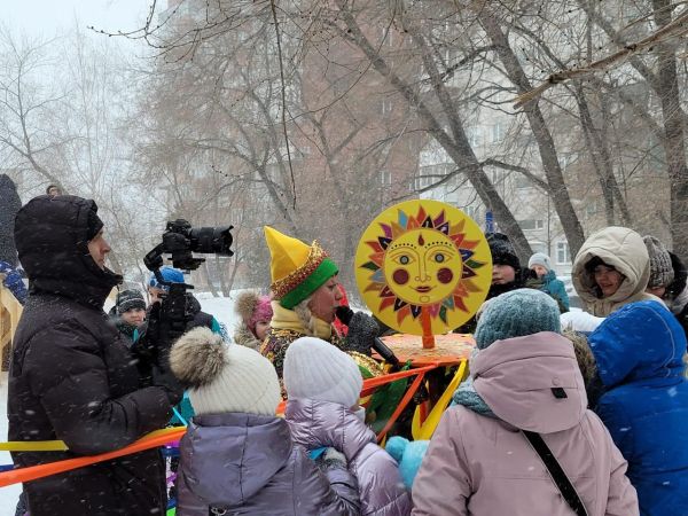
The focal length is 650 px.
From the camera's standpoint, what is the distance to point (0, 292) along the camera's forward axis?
834 cm

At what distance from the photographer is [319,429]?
216 centimetres

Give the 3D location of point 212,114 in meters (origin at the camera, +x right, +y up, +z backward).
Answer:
(-3.26, 3.57, -16.23)

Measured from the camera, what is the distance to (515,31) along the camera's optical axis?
9.03 meters

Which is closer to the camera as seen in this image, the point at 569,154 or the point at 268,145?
the point at 569,154

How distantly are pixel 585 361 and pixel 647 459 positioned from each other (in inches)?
14.0

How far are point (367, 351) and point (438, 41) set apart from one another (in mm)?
7552

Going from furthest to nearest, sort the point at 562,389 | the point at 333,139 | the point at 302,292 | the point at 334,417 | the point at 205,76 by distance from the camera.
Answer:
the point at 333,139, the point at 205,76, the point at 302,292, the point at 334,417, the point at 562,389

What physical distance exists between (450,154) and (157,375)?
9.89 m

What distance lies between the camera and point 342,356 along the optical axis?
2.31 meters

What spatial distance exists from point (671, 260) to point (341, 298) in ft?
6.46

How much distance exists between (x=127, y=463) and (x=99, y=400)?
30cm

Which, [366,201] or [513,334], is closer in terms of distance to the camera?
[513,334]

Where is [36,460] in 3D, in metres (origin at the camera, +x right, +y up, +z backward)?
(-0.97, -0.64, -2.06)

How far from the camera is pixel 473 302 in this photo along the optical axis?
10.1ft

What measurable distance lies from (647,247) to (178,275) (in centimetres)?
279

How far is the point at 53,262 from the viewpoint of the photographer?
211 centimetres

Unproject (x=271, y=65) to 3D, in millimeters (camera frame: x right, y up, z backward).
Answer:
(-1753, 4625, -15758)

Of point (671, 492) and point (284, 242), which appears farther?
point (284, 242)

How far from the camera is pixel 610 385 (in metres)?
2.23

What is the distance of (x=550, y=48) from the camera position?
31.8 feet

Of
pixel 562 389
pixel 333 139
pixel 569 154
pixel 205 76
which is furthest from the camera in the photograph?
pixel 333 139

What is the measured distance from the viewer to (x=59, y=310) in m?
2.05
